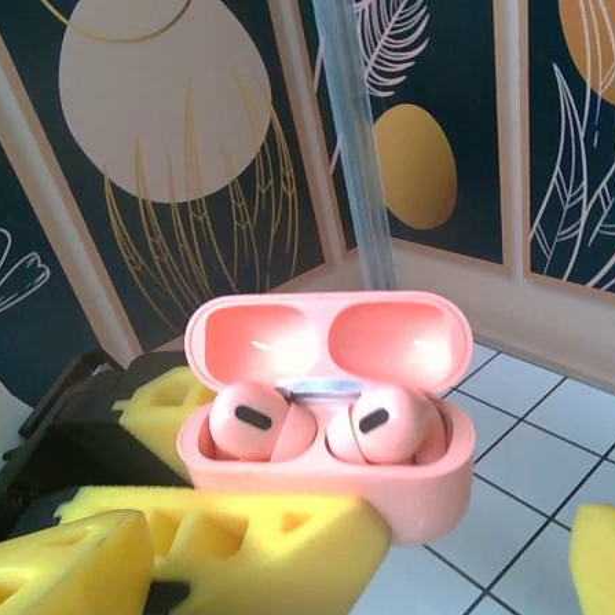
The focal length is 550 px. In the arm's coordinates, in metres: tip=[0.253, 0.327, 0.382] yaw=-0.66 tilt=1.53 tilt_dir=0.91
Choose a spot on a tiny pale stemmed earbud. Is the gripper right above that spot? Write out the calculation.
Tiny pale stemmed earbud: at (392, 425)
Spot straight below the gripper: (370, 578)
Gap right in the image ≈ 0.008 m
Gap up in the image ≈ 0.014 m
Image right, in the arm's axes = (cos(yaw), sin(yaw)) = (cos(-0.66), sin(-0.66)) = (0.790, -0.613)
Image up, in the arm's axes = (-sin(yaw), cos(yaw)) = (0.613, 0.790)
Move = gap right · image right + gap up · image up = 0.008 · (0.790, -0.613) + 0.014 · (0.613, 0.790) = (0.015, 0.006) m
New position = tip + move = (0.253, 0.327) + (0.015, 0.006) = (0.268, 0.333) m
Length of the move = √(0.015² + 0.006²) = 0.016 m
Lined up (within 0.02 m)? 0.016 < 0.02, so yes
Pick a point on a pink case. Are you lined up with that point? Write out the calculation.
Pink case: at (405, 337)
Spot straight below the gripper: (370, 578)
Gap right in the image ≈ 0.013 m
Gap up in the image ≈ 0.033 m
Image right, in the arm's axes = (cos(yaw), sin(yaw)) = (cos(-0.66), sin(-0.66)) = (0.790, -0.613)
Image up, in the arm's axes = (-sin(yaw), cos(yaw)) = (0.613, 0.790)
Move = gap right · image right + gap up · image up = 0.013 · (0.790, -0.613) + 0.033 · (0.613, 0.790) = (0.030, 0.018) m
New position = tip + move = (0.253, 0.327) + (0.030, 0.018) = (0.283, 0.345) m
Length of the move = √(0.030² + 0.018²) = 0.035 m
Lined up (within 0.02 m)? 0.035 ≥ 0.02, so no
